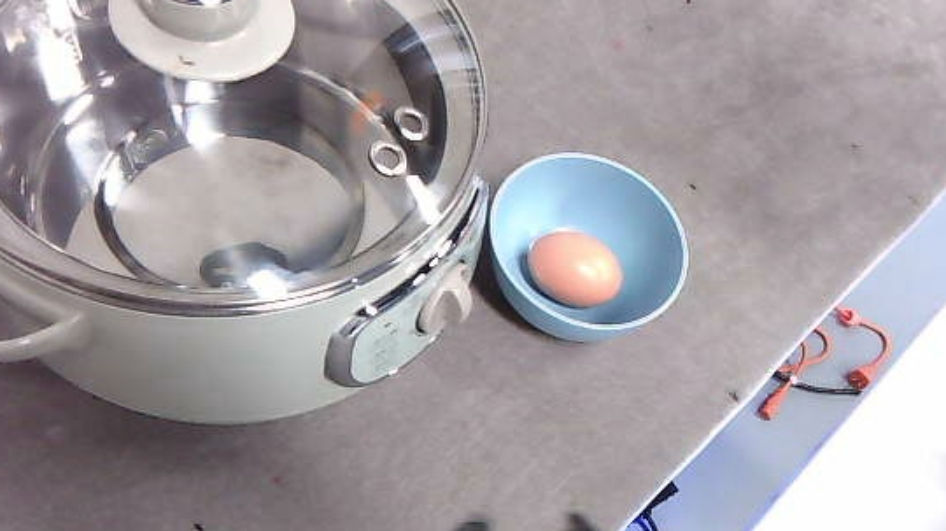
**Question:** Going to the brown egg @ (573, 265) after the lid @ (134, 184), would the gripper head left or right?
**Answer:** Right

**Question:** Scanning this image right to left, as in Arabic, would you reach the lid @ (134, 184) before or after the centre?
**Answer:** After

